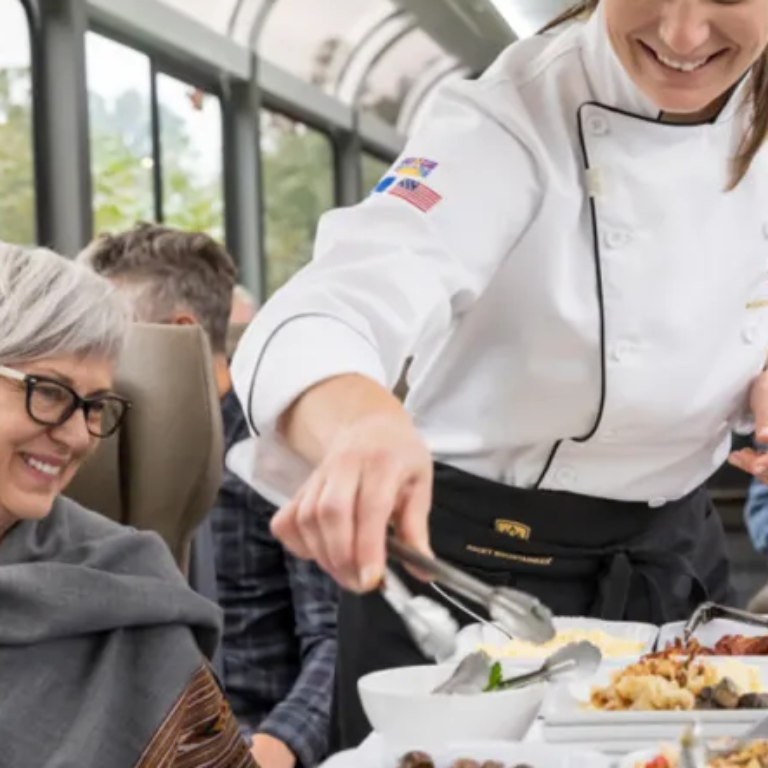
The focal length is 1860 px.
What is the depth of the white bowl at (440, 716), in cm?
169.2
